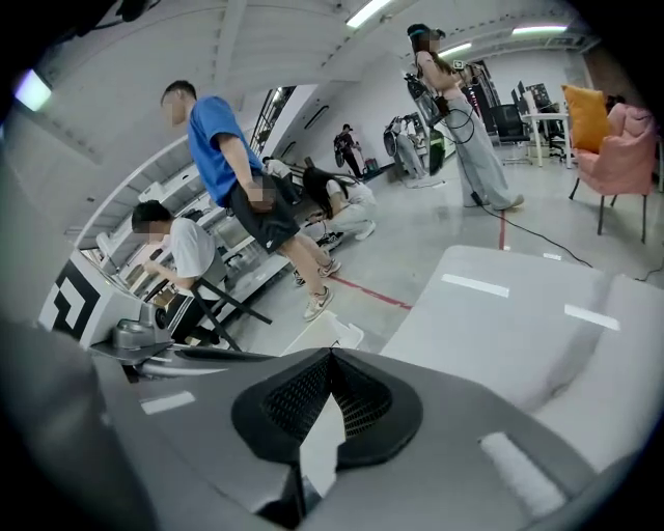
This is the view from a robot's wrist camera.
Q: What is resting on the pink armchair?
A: An orange cushion
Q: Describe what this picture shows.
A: A wide-angle view of a bright indoor workspace where several people sit, crouch and stand near shelves, with a grey surface in the foreground and chairs and desks in the background.
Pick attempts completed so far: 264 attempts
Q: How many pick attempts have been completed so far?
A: 264 pick attempts have been completed so far.
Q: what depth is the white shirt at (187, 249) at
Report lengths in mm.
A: 745
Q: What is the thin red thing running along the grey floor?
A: It is a red line marked on the floor.
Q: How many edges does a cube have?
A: Twelve edges
